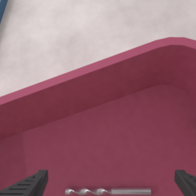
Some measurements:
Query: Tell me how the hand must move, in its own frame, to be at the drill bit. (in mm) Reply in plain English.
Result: Move 5mm right, 50mm down and 56mm forward.
